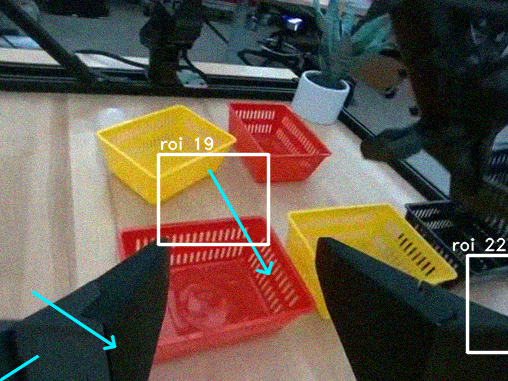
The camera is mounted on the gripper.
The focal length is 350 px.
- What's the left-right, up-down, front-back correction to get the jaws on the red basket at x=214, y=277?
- 0.8 centimetres to the left, 14.9 centimetres down and 20.4 centimetres forward
